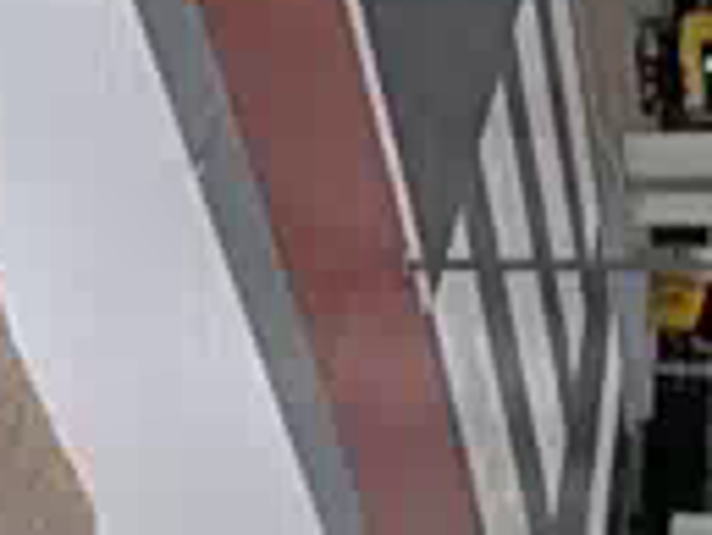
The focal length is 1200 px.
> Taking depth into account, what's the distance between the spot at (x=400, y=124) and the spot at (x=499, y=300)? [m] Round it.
Approximately 1.5 metres
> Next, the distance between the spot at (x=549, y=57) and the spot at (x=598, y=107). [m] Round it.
Approximately 1.5 metres
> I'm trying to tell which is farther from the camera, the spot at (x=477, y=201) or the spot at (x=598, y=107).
The spot at (x=598, y=107)
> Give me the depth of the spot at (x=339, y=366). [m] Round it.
Approximately 3.3 metres
